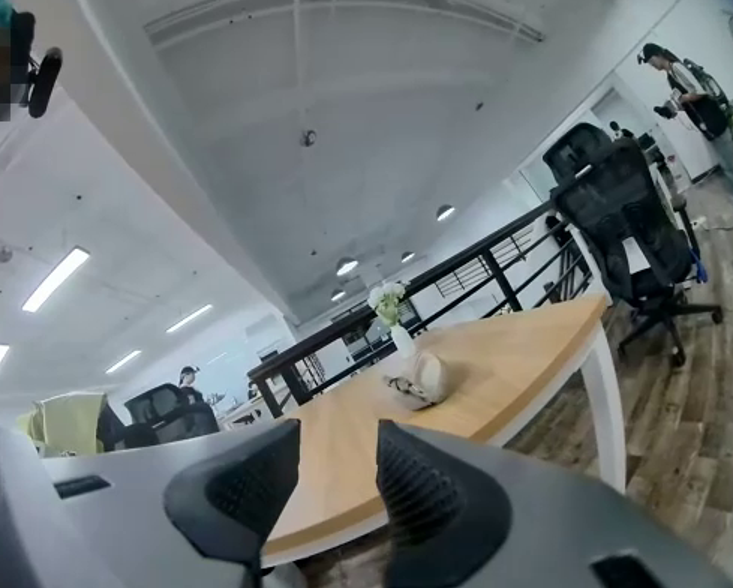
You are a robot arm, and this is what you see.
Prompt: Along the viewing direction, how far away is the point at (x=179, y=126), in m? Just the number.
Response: 1.59

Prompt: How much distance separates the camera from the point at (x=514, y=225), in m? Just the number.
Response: 1.62

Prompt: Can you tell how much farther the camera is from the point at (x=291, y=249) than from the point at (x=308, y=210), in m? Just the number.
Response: 0.86

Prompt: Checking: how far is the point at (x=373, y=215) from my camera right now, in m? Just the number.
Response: 5.69

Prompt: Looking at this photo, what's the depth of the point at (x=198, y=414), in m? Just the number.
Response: 0.86

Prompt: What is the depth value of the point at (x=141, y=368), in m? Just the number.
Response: 3.90

